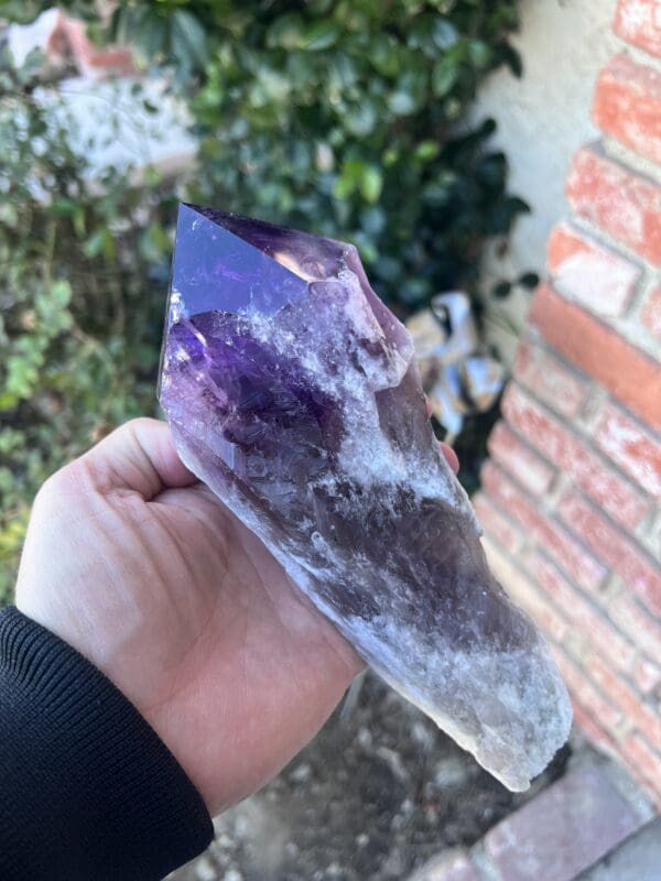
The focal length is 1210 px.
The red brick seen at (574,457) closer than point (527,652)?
Nope
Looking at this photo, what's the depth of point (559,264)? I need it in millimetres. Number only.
863
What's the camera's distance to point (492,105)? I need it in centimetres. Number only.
101.3
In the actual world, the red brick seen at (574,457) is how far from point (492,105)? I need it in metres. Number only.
0.312
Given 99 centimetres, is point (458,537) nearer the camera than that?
Yep
